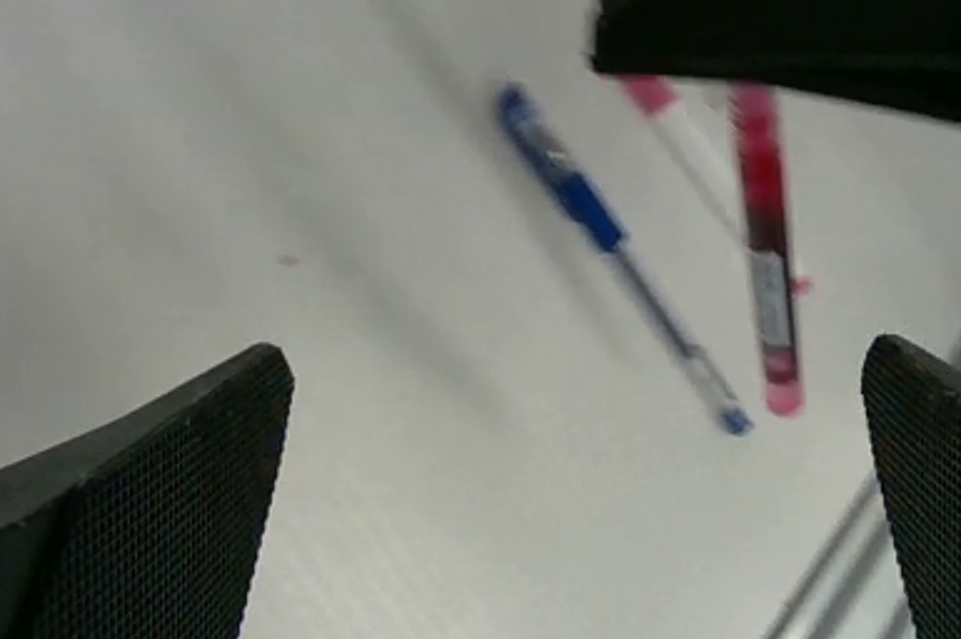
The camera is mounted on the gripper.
[INFO] gripper approach offset of the red pen at [765, 243]: 0.050 meters
[INFO] the blue pen at [617, 248] along-axis offset from the gripper tips: 0.136 meters
[INFO] fingertip-to-red pen at [765, 243] lateral offset: 0.040 meters to the right
